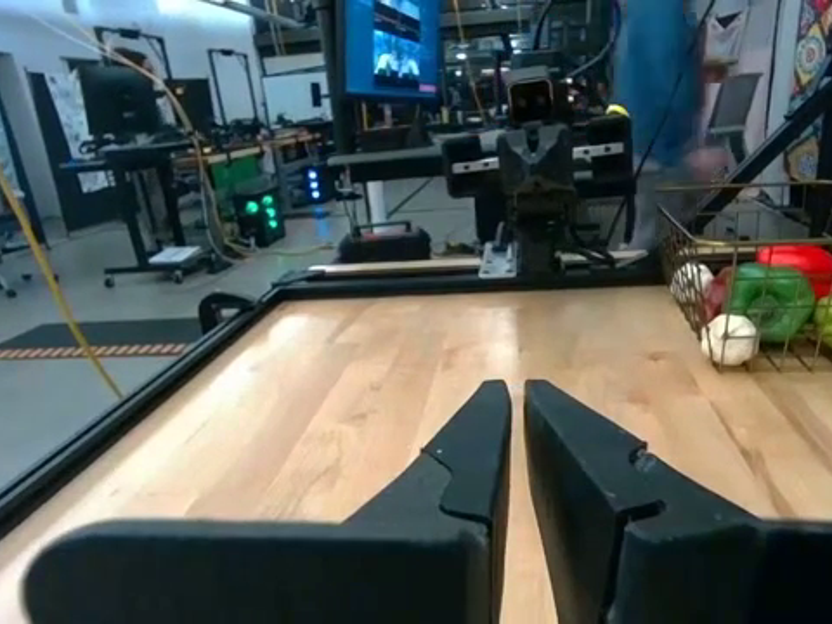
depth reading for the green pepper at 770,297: 515 mm
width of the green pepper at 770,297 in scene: 73 mm
